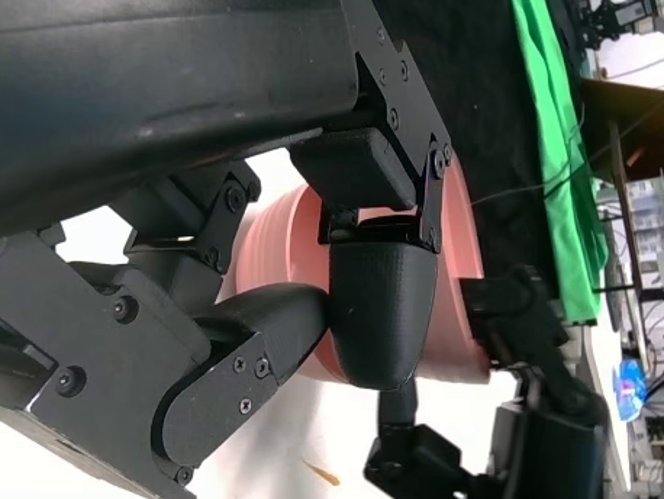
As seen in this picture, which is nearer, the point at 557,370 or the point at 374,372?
the point at 374,372

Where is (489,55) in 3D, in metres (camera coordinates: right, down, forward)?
(0.238, -0.292, 0.856)

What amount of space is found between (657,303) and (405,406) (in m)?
3.539

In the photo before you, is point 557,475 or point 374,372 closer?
point 374,372

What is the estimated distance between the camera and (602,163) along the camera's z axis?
1.132m

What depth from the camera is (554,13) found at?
1056 mm

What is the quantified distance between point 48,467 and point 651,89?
3.992 ft

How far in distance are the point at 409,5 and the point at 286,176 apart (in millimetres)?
559

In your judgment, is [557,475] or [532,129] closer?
[557,475]

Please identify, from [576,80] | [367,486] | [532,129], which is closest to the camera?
[367,486]

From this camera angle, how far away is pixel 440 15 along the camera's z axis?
2.743ft

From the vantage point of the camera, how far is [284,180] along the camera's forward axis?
391 millimetres

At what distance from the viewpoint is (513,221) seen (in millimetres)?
1031

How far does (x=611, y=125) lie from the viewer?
1.161 metres

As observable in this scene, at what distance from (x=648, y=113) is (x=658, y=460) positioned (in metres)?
3.429

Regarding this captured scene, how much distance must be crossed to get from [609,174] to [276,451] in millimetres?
1014

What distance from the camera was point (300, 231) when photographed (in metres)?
0.289

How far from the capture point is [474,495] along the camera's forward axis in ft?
0.750

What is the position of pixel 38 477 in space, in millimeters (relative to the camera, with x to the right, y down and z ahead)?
(-106, 83, 212)

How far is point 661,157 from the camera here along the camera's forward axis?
1.095 metres

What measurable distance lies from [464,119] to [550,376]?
0.777m

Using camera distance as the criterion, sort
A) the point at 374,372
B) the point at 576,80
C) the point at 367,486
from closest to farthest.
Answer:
the point at 374,372
the point at 367,486
the point at 576,80

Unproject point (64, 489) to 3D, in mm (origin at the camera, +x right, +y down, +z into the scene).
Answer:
(-101, 91, 220)
